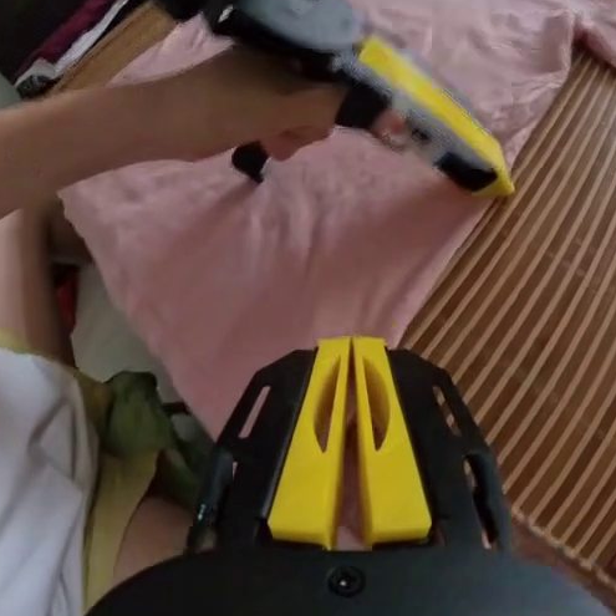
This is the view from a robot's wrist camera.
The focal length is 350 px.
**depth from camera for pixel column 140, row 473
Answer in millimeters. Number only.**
538

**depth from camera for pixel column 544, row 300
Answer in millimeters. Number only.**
228

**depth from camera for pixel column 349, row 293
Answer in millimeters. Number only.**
284

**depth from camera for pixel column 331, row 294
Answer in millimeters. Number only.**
288

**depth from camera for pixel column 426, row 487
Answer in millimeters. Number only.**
64

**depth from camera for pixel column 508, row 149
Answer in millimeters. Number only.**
277

